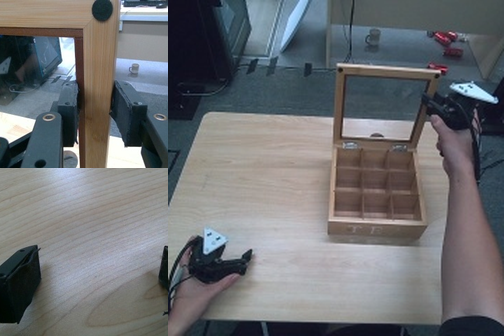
Question: distance camera the tabletop located at column 83, row 213
Use cm. Reply in plain English.
Answer: The tabletop located at column 83, row 213 has a depth from the camera of 13.6 centimeters.

Question: How far away does the point at column 56, row 201 sit from the point where this was shot (cm)? Reply in plain English.
Answer: Seen from the camera, the point at column 56, row 201 lies at a depth of 14.3 centimeters.

Question: Which is the more distant of the point at column 43, row 258 and the point at column 101, row 325? Reply in plain English.
Answer: Given the point at column 43, row 258 and the point at column 101, row 325, the farther one from the lens is the point at column 43, row 258.

Question: Depth of the point at column 127, row 282 from the viewer (cm)? Reply in plain English.
Answer: The distance from the camera to the point at column 127, row 282 is 10.8 centimeters.

Question: Which is the far one, the point at column 69, row 290 or the point at column 131, row 190? Reply in plain English.
Answer: Looking at the point at column 69, row 290 and the point at column 131, row 190, the one further back is the point at column 131, row 190.

Question: How far is the tabletop located at column 83, row 213 to the point at column 101, row 325 (cm)? Reply in plain English.
Answer: The Euclidean distance from the tabletop located at column 83, row 213 to the point at column 101, row 325 measures 9.1 centimeters.

